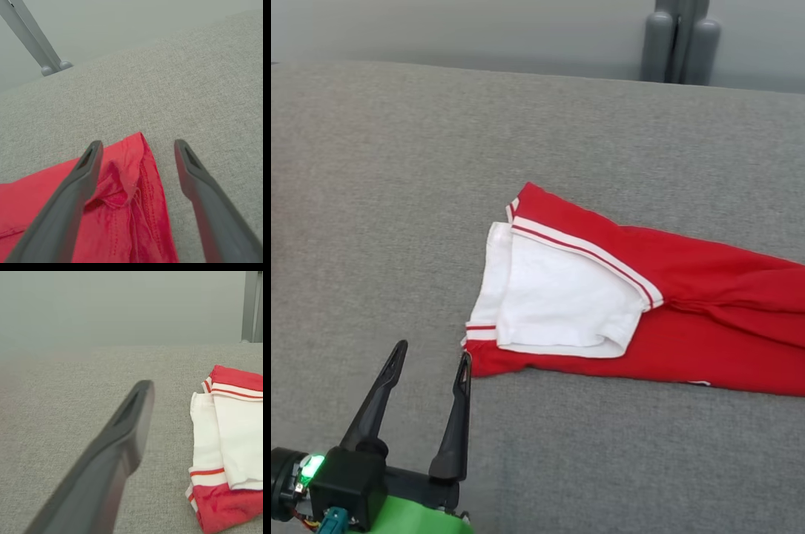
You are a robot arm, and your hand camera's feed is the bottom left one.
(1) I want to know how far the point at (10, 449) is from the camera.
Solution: 0.322 m
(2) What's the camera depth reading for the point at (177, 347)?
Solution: 0.470 m
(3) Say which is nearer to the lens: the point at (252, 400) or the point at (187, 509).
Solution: the point at (187, 509)
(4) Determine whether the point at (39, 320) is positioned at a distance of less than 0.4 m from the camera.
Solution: no
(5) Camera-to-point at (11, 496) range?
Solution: 0.275 m
